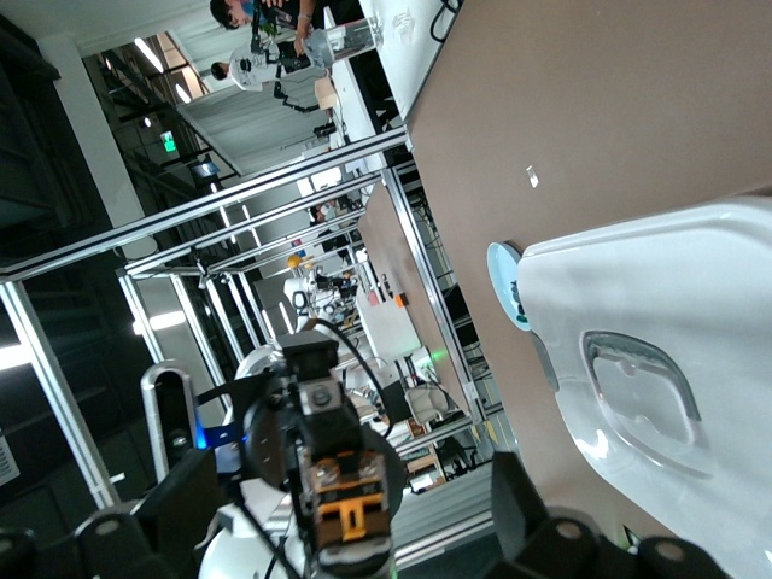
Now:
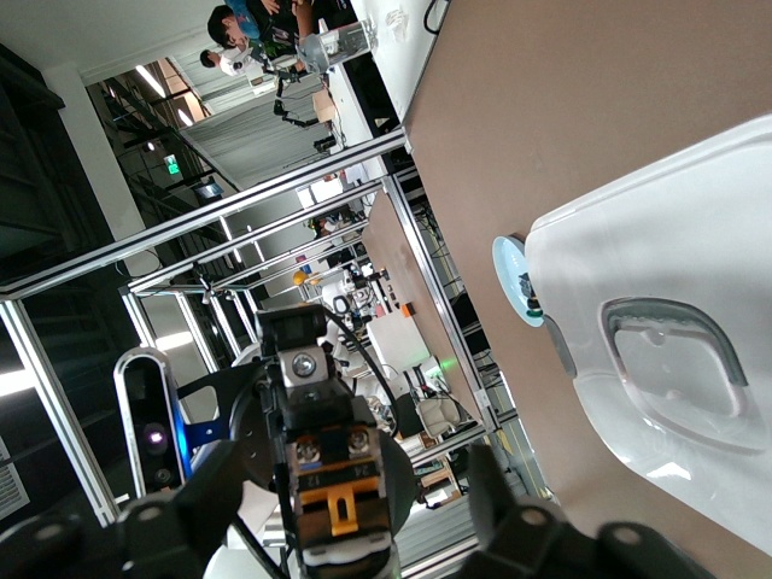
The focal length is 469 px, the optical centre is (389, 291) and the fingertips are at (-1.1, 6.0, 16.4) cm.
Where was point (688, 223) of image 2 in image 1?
[656, 278]
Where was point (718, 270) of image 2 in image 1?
[680, 323]
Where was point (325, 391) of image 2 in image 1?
[339, 421]
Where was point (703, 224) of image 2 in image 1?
[669, 282]
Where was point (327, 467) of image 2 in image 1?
[342, 485]
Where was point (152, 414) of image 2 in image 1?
[177, 421]
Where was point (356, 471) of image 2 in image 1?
[365, 489]
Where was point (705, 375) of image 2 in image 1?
[667, 407]
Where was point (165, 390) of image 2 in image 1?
[188, 399]
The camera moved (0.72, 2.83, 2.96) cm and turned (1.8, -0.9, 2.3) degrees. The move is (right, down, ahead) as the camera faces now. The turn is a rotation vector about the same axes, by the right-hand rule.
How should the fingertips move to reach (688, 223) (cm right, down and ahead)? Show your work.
Same point in image 1: (656, 278)
Lens distortion: small
Corrected for the turn = (656, 278) rotated by (-1.8, 0.9, -2.3) degrees = (665, 282)
Shift in y = 282 - 223 = 59 px
Pixels from centre = 282 - 291 = -9 px
Depth = (focal length × move down - pixels from centre × move ahead) / shift = (469 × 2.83 - (-9) × 2.96) / 59 = (1327.27 - (-26.64)) / 59 = 1353.91 / 59 = 22.9 cm
Right of the camera ≈ 14.8 cm
Down from the camera ≈ -3.4 cm
From the fingertips = (right, down, depth) - fingertips = (14.8, -3.4, 22.9) - (-1.1, 6.0, 16.4) = (15.9, -9.4, 6.5) cm
Is that point where the fingertips would close? no
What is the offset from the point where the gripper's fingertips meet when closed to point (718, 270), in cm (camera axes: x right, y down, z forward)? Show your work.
Same point in image 1: (680, 323)
Lens distortion: small
Corrected for the turn = (680, 323) rotated by (-1.8, 0.9, -2.3) degrees = (692, 326)
Shift in y = 326 - 270 = 56 px
Pixels from centre = 326 - 291 = 35 px
Depth = (focal length × move down - pixels from centre × move ahead) / shift = (469 × 2.83 - 35 × 2.96) / 56 = (1327.27 - 103.6) / 56 = 1223.67 / 56 = 21.9 cm
Right of the camera ≈ 15.6 cm
Down from the camera ≈ -1.0 cm
From the fingertips = (right, down, depth) - fingertips = (15.6, -1.0, 21.9) - (-1.1, 6.0, 16.4) = (16.7, -7.0, 5.5) cm
Is that point where the fingertips would close? no
